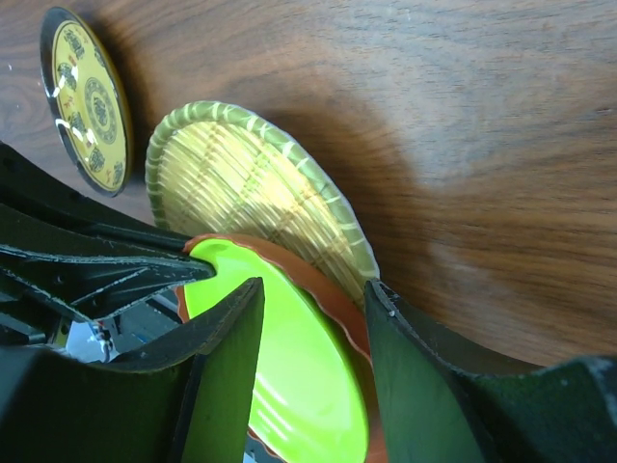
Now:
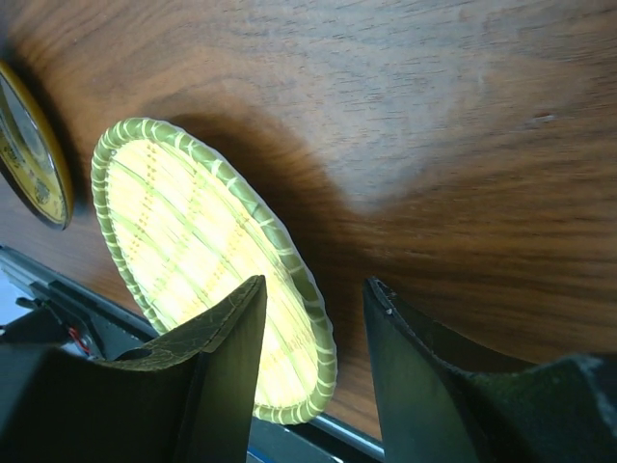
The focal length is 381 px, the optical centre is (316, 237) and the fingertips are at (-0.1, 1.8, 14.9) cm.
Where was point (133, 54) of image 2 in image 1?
[231, 38]
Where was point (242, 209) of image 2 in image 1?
[306, 187]
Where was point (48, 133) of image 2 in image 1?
[124, 104]
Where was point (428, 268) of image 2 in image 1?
[481, 240]
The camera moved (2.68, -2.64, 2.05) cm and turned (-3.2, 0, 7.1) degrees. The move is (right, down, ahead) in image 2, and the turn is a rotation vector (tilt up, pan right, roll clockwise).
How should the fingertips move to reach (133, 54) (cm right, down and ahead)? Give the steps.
In image 1: (231, 38)
Lens distortion: small
Corrected for the turn = (231, 38) rotated by (3.2, 0, -7.1) degrees = (202, 23)
Disparity in x = 202 - 133 = 69 px
Pixels from centre = 202 - 316 = -114 px
Depth = (focal length * move right - pixels from centre * move ahead) / disparity = (381 * 2.68 - (-114) * 2.05) / 69 = (1021.08 - (-233.7)) / 69 = 1254.78 / 69 = 18.2 cm
Right of the camera ≈ -8.8 cm
Down from the camera ≈ -8.8 cm
From the fingertips = (right, down, depth) - fingertips = (-8.8, -8.8, 18.2) - (-0.1, 1.8, 14.9) = (-8.7, -10.6, 3.3) cm
Is that point where the fingertips would close? no
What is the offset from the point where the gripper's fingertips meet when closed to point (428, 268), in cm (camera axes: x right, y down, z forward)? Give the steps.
In image 1: (481, 240)
Lens distortion: small
Corrected for the turn = (481, 240) rotated by (3.2, 0, -7.1) degrees = (479, 198)
Disparity in y = 198 - 268 = -70 px
Pixels from centre = 198 - 237 = -39 px
Depth = (focal length * move down - pixels from centre * move ahead) / disparity = (381 * (-2.64) - (-39) * 2.05) / (-70) = (-1005.84 - (-79.95)) / (-70) = -925.89 / (-70) = 13.2 cm
Right of the camera = (x - centre x) * depth / focal length = (428 - 316) * 13.2 / 381 = 3.9 cm
Down from the camera = (y - centre y) * depth / focal length = (268 - 237) * 13.2 / 381 = 1.1 cm
From the fingertips = (right, down, depth) - fingertips = (3.9, 1.1, 13.2) - (-0.1, 1.8, 14.9) = (4.0, -0.7, -1.7) cm
Is that point where the fingertips would close? maybe
